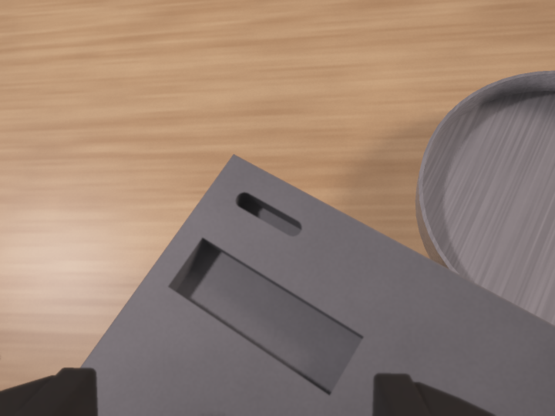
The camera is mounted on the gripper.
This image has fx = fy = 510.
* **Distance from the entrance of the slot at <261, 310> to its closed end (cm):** 0.6 cm
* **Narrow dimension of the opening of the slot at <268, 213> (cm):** 0.5 cm
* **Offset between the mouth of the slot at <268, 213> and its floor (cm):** 0.7 cm
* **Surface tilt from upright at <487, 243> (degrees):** 90°
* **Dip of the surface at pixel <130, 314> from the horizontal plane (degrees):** 0°
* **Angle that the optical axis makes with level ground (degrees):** 67°
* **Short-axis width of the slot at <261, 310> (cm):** 1.5 cm
